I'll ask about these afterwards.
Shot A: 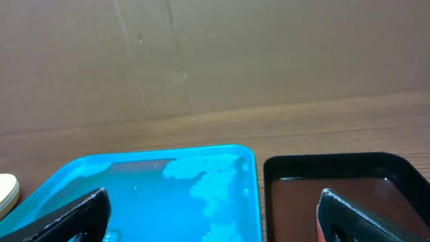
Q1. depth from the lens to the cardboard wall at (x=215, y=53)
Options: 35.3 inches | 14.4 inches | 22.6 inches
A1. 22.6 inches

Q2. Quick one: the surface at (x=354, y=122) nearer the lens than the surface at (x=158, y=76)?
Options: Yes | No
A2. Yes

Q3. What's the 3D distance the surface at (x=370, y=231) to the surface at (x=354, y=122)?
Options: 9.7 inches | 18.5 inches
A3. 18.5 inches

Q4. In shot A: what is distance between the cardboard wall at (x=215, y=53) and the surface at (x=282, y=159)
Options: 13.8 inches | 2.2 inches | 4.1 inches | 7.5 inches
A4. 13.8 inches

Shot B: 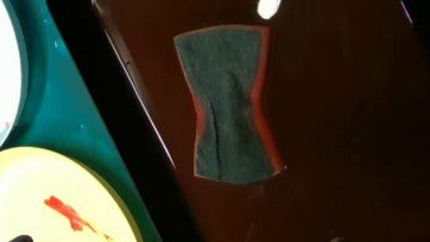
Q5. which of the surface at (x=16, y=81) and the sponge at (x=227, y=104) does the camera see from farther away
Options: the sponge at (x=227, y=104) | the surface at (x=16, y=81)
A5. the surface at (x=16, y=81)

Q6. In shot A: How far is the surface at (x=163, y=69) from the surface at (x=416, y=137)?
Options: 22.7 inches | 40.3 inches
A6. 22.7 inches

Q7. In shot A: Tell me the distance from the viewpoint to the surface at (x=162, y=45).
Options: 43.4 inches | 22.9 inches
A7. 22.9 inches

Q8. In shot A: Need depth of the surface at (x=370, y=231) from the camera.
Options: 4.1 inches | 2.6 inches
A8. 2.6 inches

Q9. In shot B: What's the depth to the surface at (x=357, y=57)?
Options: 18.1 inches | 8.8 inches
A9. 8.8 inches

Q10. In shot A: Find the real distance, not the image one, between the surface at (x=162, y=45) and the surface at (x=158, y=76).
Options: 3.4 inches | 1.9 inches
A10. 3.4 inches

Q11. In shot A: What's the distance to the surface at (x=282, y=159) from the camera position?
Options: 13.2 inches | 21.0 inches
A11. 13.2 inches

